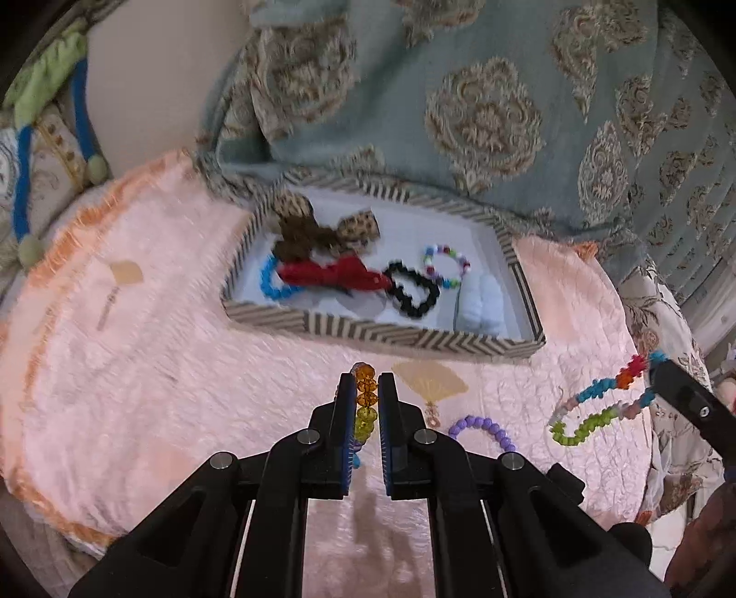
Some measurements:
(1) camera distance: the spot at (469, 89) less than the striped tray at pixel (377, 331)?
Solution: no
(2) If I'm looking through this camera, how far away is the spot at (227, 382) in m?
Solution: 0.209
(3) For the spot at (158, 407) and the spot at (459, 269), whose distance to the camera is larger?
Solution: spot at (459, 269)
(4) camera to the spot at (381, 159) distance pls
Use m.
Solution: 0.387
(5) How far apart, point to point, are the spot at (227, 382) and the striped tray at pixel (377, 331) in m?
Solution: 0.137
